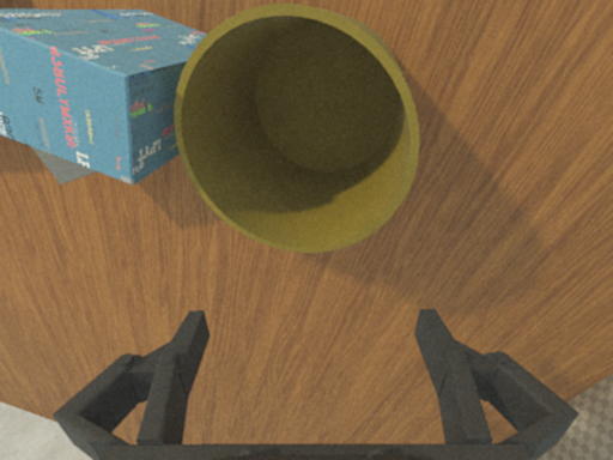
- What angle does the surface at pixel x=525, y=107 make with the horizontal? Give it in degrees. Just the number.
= 0
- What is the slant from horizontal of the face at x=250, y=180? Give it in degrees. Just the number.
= 88
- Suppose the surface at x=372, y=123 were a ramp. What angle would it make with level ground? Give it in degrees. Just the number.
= 0
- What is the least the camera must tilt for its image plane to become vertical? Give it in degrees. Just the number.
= 53
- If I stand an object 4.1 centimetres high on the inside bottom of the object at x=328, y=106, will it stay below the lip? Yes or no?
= Yes
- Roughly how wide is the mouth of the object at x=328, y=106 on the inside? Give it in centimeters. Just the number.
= 8.9
